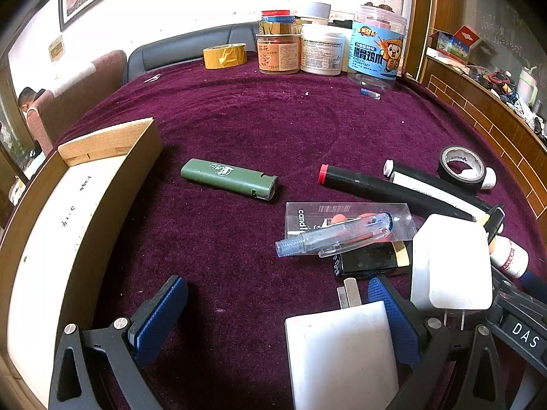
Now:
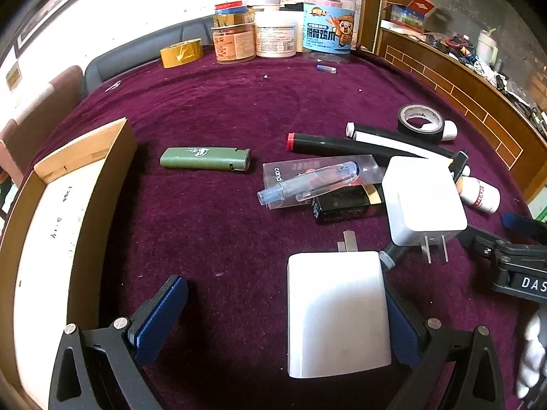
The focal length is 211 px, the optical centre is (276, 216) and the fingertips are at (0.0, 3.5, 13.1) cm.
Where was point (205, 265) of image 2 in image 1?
[207, 297]
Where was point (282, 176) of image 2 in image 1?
[306, 219]
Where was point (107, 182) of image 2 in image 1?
[124, 183]
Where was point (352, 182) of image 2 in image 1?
[382, 239]
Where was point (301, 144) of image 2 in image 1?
[333, 179]
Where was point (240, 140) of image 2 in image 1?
[270, 163]
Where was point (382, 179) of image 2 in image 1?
[414, 235]
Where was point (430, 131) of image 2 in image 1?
[470, 180]
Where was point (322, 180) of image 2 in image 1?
[350, 235]
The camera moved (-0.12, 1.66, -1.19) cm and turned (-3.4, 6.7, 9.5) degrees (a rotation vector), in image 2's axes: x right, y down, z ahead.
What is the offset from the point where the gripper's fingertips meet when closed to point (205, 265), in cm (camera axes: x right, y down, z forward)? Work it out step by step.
Same point in image 1: (207, 297)
Lens distortion: too large to triangulate
Depth by eye ≈ 11.5 cm
Right of the camera ≈ -4.1 cm
Down from the camera ≈ 2.8 cm
From the fingertips = (right, down, depth) - fingertips = (-4.1, 2.8, 11.5) - (0.0, 3.5, 13.1) = (-4.1, -0.7, -1.6) cm
Between the fingers? maybe
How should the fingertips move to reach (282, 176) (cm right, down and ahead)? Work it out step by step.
Same point in image 1: (306, 219)
Lens distortion: small
Corrected for the turn = (306, 219) rotated by (3.4, -6.7, -9.5) degrees = (280, 204)
Disparity in y = 204 - 176 = 28 px
Pixels from centre = 204 - 216 = -12 px
Depth = (focal length * move down - pixels from centre * move ahead) / disparity = (211 * 1.66 - (-12) * (-1.19)) / 28 = (350.26 - 14.28) / 28 = 335.98 / 28 = 12.0 cm
Right of the camera = (x - centre x) * depth / focal length = (282 - 276) * 12.0 / 211 = 0.3 cm
Down from the camera = (y - centre y) * depth / focal length = (176 - 216) * 12.0 / 211 = -2.3 cm
From the fingertips = (right, down, depth) - fingertips = (0.3, -2.3, 12.0) - (0.0, 3.5, 13.1) = (0.3, -5.8, -1.1) cm
Between the fingers? no
